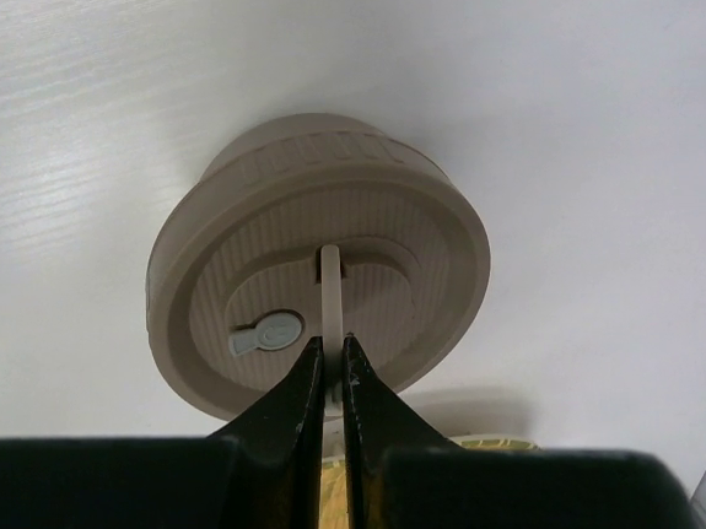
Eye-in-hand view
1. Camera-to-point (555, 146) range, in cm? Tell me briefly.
About 24.4cm from the camera.
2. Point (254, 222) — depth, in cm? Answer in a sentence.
I'd say 12.9cm.
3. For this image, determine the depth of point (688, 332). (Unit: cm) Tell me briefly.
About 36.4cm.
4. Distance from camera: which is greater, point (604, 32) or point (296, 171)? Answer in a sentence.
Point (604, 32) is the farther one.
